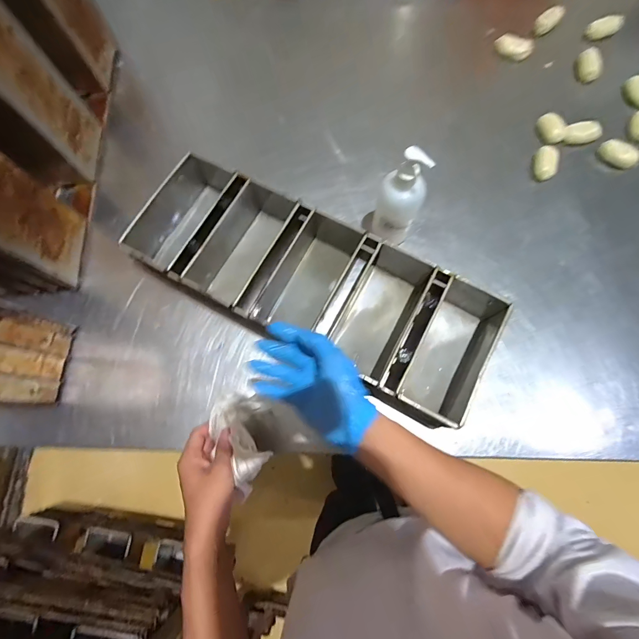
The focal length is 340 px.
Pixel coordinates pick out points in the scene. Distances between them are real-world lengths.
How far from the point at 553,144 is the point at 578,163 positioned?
63 mm

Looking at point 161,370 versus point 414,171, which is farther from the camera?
point 161,370

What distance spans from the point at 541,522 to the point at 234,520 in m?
1.290

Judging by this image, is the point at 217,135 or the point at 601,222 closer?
the point at 601,222

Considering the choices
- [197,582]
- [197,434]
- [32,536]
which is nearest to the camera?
[197,582]

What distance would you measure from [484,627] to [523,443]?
15.52 inches

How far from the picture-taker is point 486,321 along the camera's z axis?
58.6cm

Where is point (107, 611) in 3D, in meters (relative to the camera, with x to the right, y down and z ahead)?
(-0.465, 0.641, 0.750)

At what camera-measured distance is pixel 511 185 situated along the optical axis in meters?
0.662

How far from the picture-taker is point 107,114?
0.728 metres

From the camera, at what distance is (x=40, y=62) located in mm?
555

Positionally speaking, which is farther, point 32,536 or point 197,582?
point 32,536

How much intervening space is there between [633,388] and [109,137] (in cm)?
110.2

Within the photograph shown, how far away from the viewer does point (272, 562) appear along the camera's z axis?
1324 millimetres

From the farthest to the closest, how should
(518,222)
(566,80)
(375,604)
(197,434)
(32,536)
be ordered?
(32,536) > (566,80) > (518,222) > (197,434) > (375,604)

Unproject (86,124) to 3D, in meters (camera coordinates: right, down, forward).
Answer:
(-0.447, -0.374, 0.657)

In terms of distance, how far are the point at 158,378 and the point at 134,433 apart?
0.094m

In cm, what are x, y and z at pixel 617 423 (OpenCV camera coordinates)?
(47.6, 16.6, 54.6)

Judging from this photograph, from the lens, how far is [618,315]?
0.597 m

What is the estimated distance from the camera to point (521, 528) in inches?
11.85

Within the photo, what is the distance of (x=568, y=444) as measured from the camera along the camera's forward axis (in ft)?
1.776

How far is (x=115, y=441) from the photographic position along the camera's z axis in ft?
1.823

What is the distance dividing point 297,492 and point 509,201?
4.344 ft
